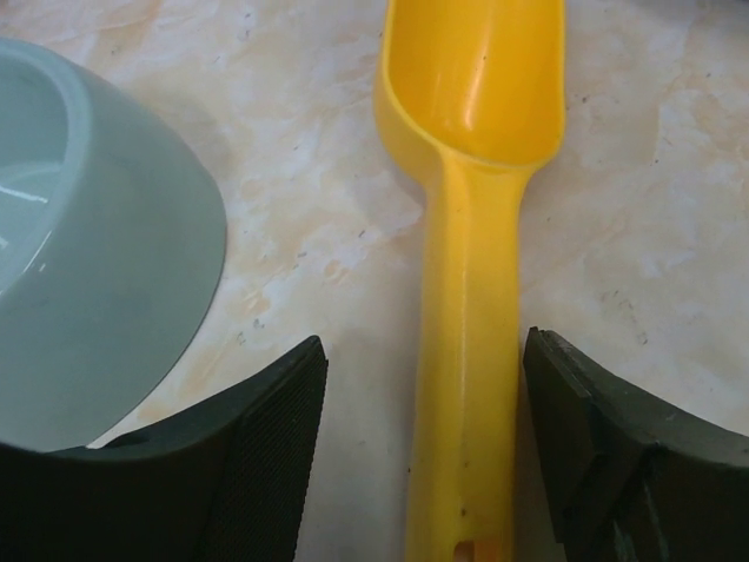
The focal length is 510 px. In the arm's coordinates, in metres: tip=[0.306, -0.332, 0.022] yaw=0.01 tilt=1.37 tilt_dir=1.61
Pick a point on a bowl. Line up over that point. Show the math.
Bowl: at (74, 209)
Going straight down, the gripper lands at: (431, 345)
Gap right in the image ≈ -0.093 m
Gap up in the image ≈ 0.027 m
Image right, in the arm's axes = (cos(yaw), sin(yaw)) = (cos(0.01), sin(0.01)) = (1.000, 0.010)
Image up, in the arm's axes = (-sin(yaw), cos(yaw)) = (-0.010, 1.000)
Move = gap right * image right + gap up * image up = -0.093 * (1.000, 0.010) + 0.027 * (-0.010, 1.000) = (-0.093, 0.026) m
Goal = tip + move = (0.306, -0.332) + (-0.093, 0.026) = (0.213, -0.306) m
Length of the move = sqrt((-0.093)^2 + 0.026^2) = 0.097 m
Lined up to begin with (within 0.02 m)? 0.097 >= 0.02, so no
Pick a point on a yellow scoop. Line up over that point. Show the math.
Yellow scoop: at (469, 96)
Going straight down, the gripper lands at: (431, 345)
Gap right in the image ≈ 0.014 m
Gap up in the image ≈ 0.083 m
Image right, in the arm's axes = (cos(yaw), sin(yaw)) = (cos(0.01), sin(0.01)) = (1.000, 0.010)
Image up, in the arm's axes = (-sin(yaw), cos(yaw)) = (-0.010, 1.000)
Move = gap right * image right + gap up * image up = 0.014 * (1.000, 0.010) + 0.083 * (-0.010, 1.000) = (0.013, 0.083) m
Goal = tip + move = (0.306, -0.332) + (0.013, 0.083) = (0.319, -0.249) m
Length of the move = sqrt(0.013^2 + 0.083^2) = 0.084 m
Lined up to begin with (within 0.02 m)? 0.084 >= 0.02, so no
